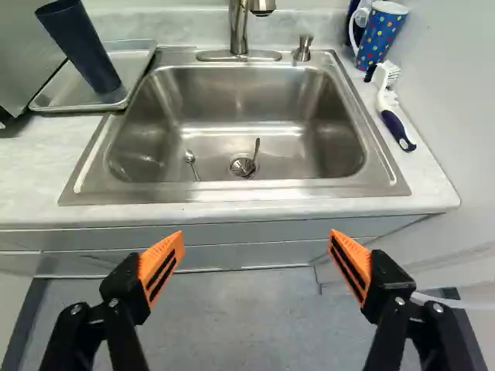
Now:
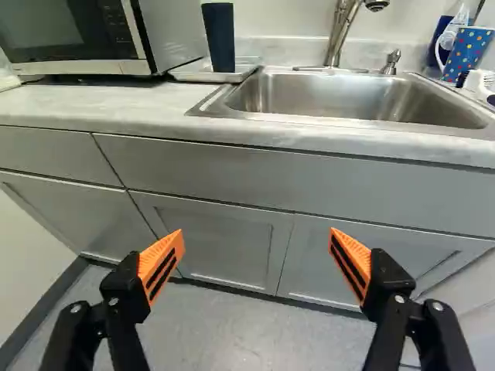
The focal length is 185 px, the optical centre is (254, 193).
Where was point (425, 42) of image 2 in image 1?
[343, 10]
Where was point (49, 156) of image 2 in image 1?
out of view
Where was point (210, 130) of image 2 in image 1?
[95, 224]
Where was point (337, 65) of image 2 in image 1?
[246, 52]
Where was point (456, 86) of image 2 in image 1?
[365, 79]
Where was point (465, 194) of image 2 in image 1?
[338, 226]
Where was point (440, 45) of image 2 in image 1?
[355, 22]
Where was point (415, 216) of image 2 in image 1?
[308, 235]
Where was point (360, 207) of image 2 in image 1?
[264, 237]
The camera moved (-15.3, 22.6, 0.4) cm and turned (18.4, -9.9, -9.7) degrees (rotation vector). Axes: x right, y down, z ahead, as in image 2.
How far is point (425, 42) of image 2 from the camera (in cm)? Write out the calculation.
Same point in image 1: (343, 10)
Lens distortion: too large to triangulate
Depth by eye ≈ 62.9 cm
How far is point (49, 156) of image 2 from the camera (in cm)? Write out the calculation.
Same point in image 1: out of view, so can't triangulate
Depth by eye ≈ 46.6 cm
